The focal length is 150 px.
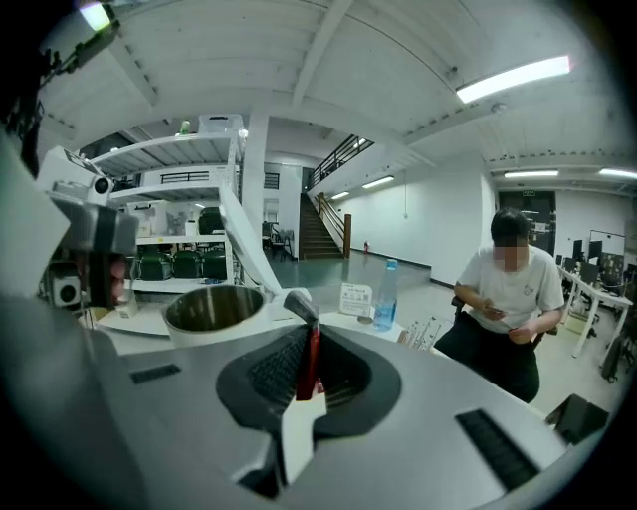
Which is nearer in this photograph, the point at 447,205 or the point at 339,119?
the point at 339,119

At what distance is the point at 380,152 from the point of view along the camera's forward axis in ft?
9.23

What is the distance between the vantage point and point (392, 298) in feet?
1.39

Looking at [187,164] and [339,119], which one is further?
[339,119]

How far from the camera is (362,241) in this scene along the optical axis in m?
5.47

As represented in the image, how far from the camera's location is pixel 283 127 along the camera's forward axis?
4.93 m

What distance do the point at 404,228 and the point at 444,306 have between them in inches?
95.90

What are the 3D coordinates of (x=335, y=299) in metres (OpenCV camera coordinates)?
(0.280, 0.743, 2.263)

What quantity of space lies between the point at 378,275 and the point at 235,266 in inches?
101.74

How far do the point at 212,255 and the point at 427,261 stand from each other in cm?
416.3

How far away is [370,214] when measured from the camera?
5.01m

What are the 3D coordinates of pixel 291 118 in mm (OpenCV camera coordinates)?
(-361, -1804, 1620)

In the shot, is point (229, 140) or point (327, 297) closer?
point (229, 140)

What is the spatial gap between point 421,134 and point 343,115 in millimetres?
1350

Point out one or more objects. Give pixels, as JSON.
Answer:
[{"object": "tea bag", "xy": [313, 364]}]

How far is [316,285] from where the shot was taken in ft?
7.69

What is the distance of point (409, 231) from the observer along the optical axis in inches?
143.88

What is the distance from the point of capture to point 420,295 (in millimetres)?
2393
